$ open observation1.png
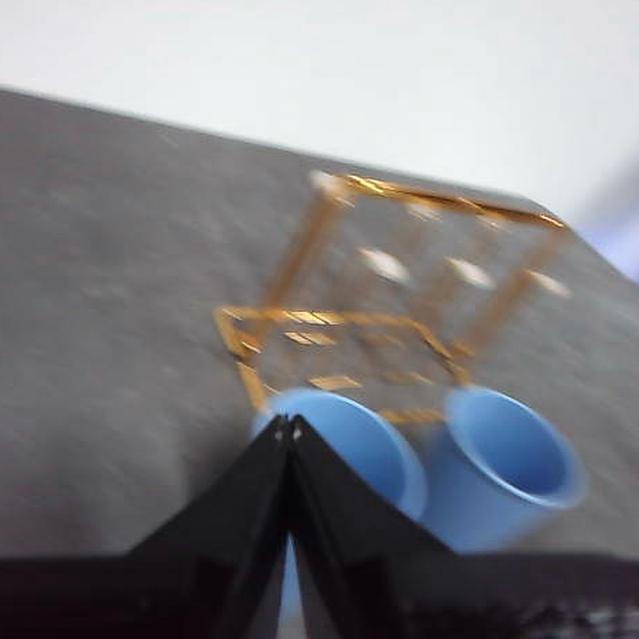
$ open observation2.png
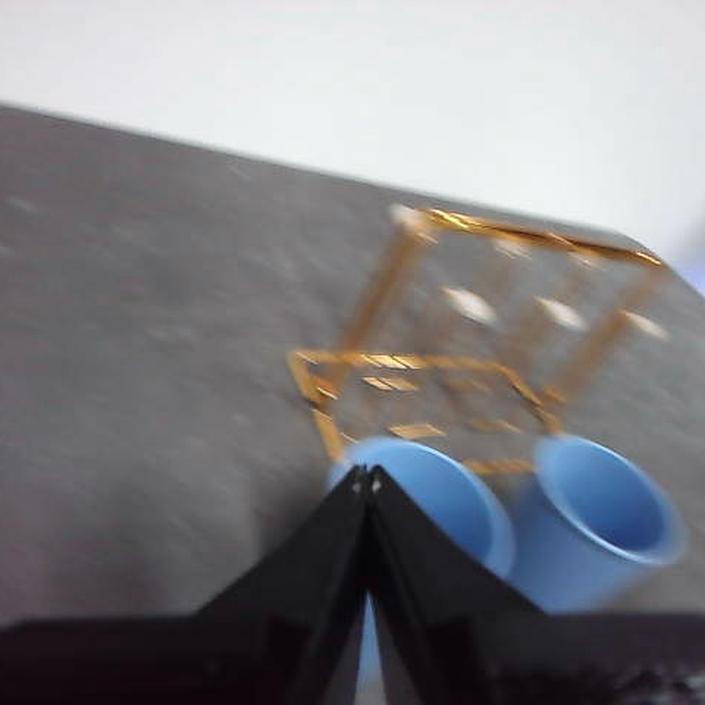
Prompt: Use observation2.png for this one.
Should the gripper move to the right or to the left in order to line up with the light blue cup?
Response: right

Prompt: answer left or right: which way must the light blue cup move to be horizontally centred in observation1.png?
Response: left

